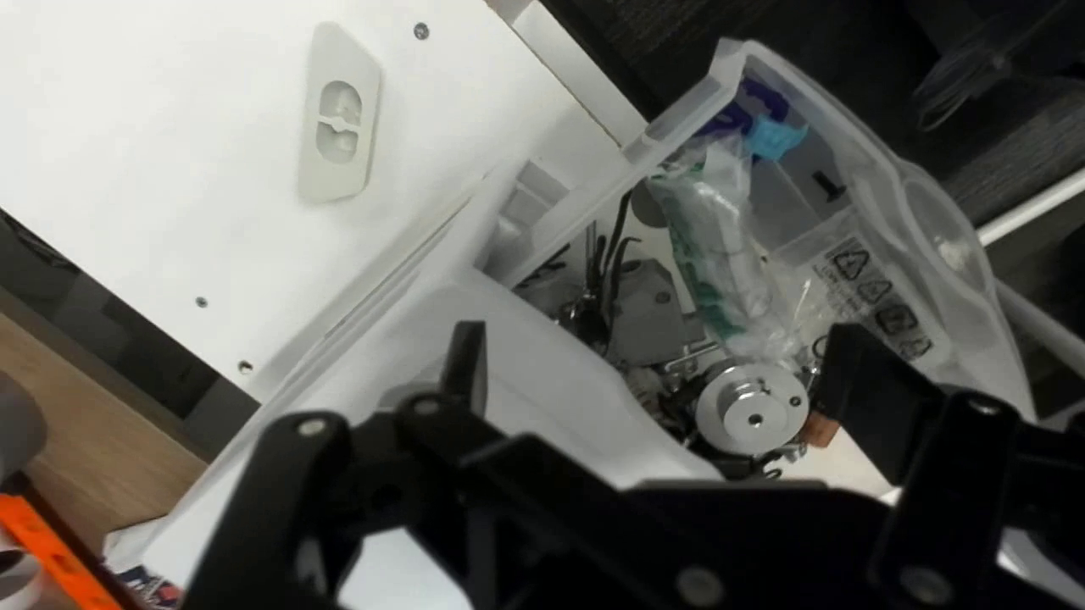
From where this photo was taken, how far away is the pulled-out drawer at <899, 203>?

17.6cm

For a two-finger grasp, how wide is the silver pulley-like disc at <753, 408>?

4.2cm

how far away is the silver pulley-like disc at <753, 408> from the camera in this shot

23.9cm

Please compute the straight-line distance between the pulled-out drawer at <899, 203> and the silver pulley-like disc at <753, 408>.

9.5cm

